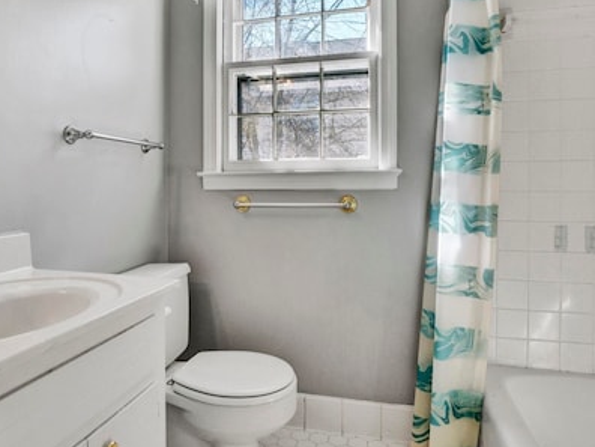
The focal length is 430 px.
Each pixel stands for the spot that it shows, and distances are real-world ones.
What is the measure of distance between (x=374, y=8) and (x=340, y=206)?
92 cm

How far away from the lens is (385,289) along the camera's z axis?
1973 mm

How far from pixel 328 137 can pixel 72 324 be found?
1.48 meters

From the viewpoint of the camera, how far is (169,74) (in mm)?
2089

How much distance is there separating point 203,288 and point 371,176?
97cm

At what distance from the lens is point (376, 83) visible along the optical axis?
75.9 inches

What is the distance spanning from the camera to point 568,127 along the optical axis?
5.88 ft

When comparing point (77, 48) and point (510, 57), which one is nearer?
point (77, 48)

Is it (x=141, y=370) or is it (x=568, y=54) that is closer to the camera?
(x=141, y=370)

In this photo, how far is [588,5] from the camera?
1.74 meters

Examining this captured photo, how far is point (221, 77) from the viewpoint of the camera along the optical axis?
80.4 inches

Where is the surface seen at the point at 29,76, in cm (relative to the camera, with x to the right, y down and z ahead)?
(-83, -46, 126)

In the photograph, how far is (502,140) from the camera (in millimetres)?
1844

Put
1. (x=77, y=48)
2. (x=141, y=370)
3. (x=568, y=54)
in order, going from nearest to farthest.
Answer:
(x=141, y=370), (x=77, y=48), (x=568, y=54)

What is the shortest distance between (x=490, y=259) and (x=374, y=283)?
0.51 m

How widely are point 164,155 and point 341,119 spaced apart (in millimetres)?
896

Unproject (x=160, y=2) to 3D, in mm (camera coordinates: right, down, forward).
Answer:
(-674, -1082, 1996)

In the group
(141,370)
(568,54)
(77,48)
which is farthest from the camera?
(568,54)

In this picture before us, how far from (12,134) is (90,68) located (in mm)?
454

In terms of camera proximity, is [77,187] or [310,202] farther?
[310,202]

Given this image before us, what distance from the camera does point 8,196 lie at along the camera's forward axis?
122 centimetres

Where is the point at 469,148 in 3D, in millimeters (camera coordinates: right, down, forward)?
(650, -291, 1666)

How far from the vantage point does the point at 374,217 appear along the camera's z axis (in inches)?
76.8
